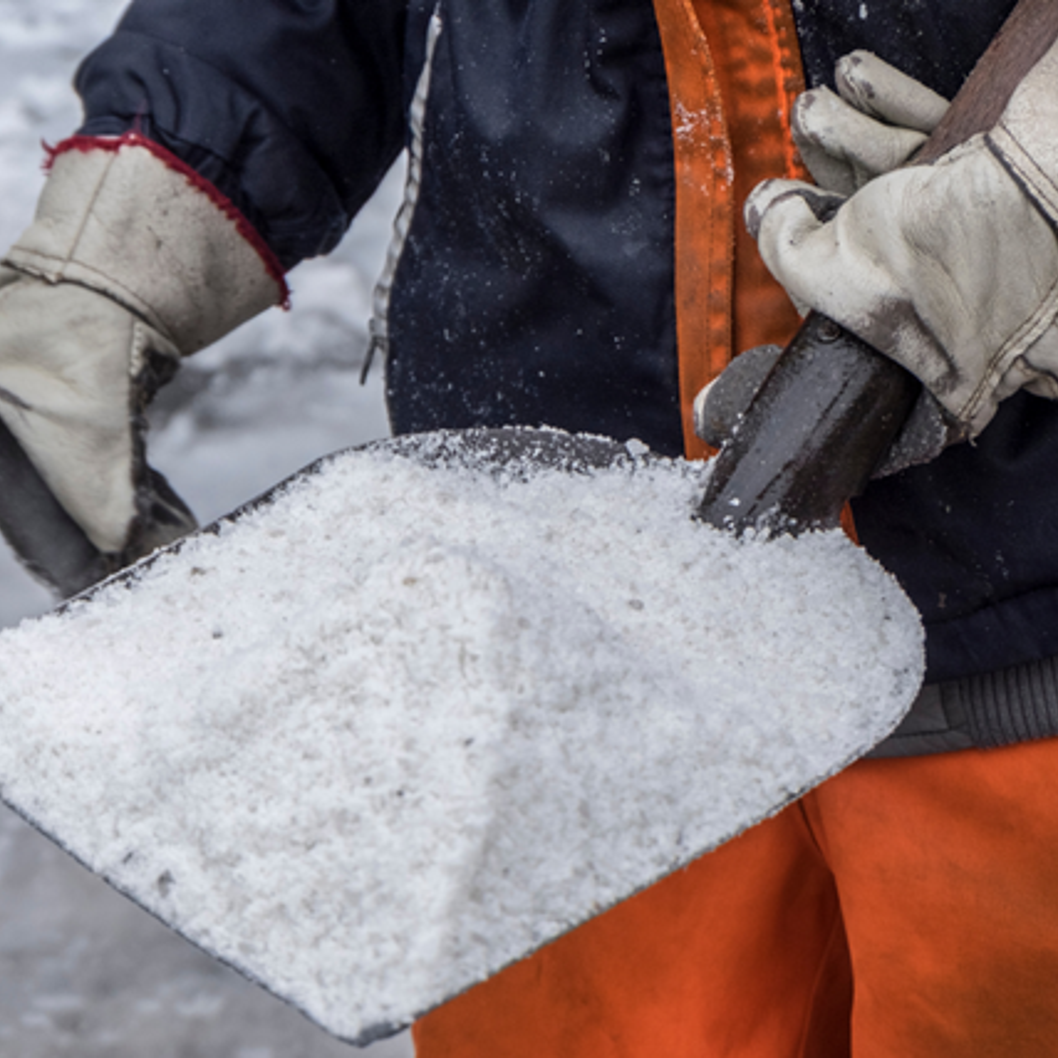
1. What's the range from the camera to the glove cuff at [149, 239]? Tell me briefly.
Somewhere near 78.5 centimetres.
